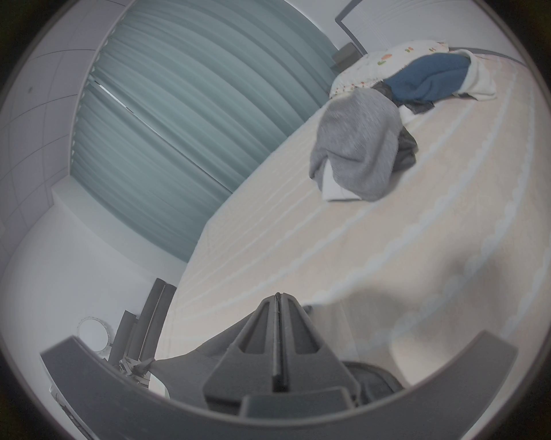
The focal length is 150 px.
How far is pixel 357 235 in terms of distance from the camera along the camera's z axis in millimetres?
194

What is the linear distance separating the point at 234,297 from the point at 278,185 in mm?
408

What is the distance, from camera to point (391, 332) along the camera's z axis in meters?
0.099

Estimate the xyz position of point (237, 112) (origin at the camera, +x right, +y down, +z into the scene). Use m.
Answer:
(-0.320, -0.912, 1.063)

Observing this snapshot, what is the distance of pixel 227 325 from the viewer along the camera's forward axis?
0.287 meters

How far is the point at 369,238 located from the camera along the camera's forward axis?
17.7 cm

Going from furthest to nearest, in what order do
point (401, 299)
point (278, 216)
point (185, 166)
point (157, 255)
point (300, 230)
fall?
point (157, 255) → point (185, 166) → point (278, 216) → point (300, 230) → point (401, 299)

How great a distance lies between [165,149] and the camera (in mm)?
1182

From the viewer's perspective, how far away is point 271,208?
1.570 feet

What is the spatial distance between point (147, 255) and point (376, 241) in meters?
2.698

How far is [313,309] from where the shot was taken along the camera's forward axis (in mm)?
178

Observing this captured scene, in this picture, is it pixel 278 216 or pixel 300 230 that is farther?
pixel 278 216

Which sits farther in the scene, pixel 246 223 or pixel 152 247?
pixel 152 247

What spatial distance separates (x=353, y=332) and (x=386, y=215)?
5.98 inches

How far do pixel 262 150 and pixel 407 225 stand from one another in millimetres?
1313

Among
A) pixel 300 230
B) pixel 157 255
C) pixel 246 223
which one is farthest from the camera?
pixel 157 255

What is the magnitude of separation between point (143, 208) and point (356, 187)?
2.294 m

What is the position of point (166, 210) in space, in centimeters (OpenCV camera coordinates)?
(-137.3, -12.2, 161.5)

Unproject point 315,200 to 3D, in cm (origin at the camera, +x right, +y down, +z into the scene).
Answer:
(9.0, -4.3, 31.9)

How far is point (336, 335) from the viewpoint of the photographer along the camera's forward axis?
13.5 cm

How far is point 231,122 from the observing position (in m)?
1.107

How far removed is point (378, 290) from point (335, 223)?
129mm
